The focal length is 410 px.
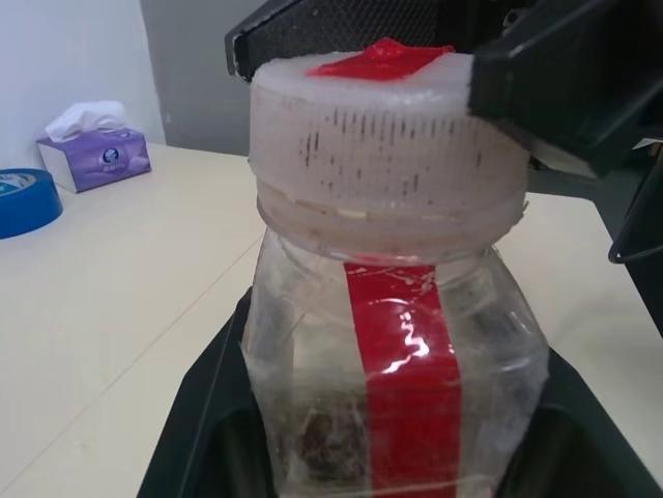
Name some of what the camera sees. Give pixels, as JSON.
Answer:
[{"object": "bottle", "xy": [399, 384]}]

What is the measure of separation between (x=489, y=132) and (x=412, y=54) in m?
0.018

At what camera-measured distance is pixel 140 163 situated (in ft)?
2.058

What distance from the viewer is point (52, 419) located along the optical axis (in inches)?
10.40

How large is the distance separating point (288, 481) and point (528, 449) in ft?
0.120

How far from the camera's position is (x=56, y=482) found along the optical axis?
229mm

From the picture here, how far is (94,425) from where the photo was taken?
0.854 feet

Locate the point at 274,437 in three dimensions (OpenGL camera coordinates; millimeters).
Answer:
(-8, -27, -60)

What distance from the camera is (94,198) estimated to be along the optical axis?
1.861 ft

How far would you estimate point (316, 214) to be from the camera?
0.058 m

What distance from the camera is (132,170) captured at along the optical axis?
0.620 m

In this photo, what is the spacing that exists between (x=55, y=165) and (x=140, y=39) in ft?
1.037

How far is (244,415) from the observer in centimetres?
5.8

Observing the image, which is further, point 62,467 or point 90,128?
point 90,128

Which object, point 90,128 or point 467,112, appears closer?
point 467,112

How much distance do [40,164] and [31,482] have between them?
544mm

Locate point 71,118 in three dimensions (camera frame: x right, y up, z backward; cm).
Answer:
(-36.6, 18.7, -57.0)

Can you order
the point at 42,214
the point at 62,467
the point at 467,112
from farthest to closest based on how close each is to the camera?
the point at 42,214 → the point at 62,467 → the point at 467,112
